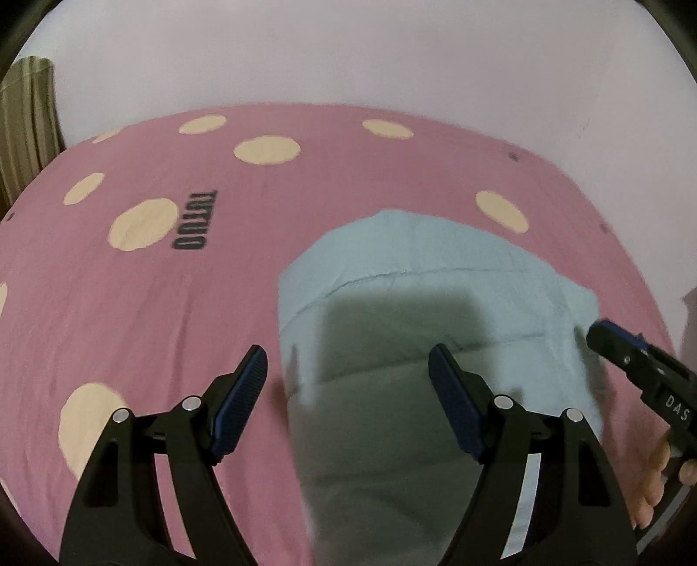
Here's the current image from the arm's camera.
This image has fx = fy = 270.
depth at the pale blue garment @ (427, 279) ... 15.5 cm
